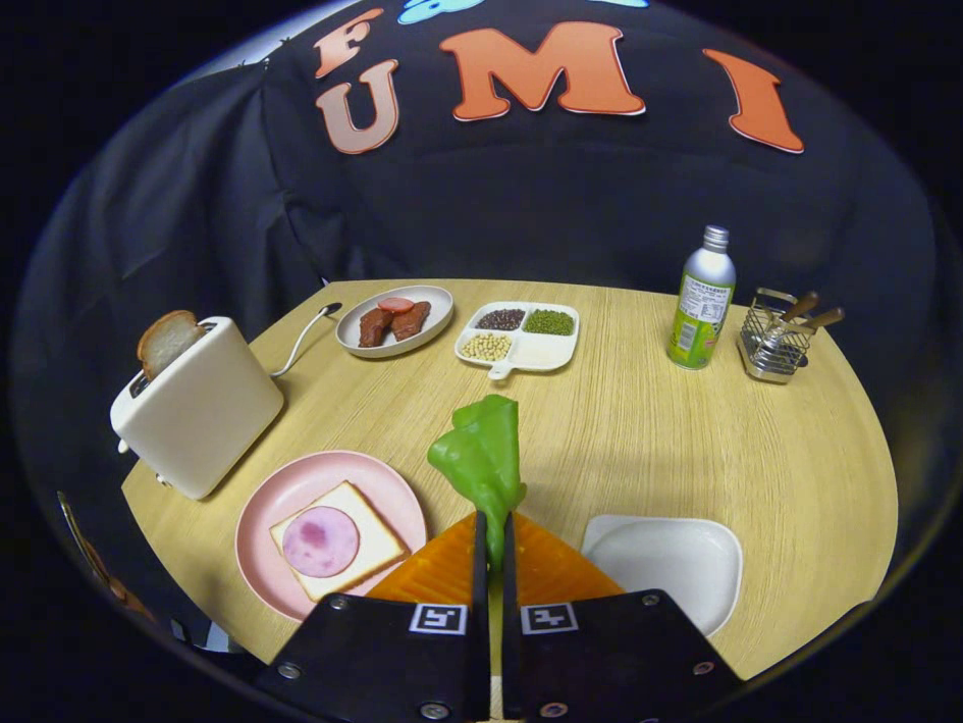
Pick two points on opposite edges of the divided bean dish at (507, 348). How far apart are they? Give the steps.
Real size ≈ 16.6 cm
Edges: (456, 340), (576, 340)
Apparent size = 576 - 456 = 120 px
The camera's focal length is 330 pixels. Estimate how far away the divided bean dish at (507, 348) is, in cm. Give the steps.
Depth = focal length × real size / apparent size = 330 × 16.6 / 120 = 45.7 cm
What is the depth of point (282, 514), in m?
0.260
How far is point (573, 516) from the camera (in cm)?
25.7
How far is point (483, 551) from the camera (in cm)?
10.5
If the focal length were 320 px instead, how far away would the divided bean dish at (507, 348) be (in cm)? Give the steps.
Depth = focal length × real size / apparent size = 320 × 16.6 / 120 = 44.3 cm
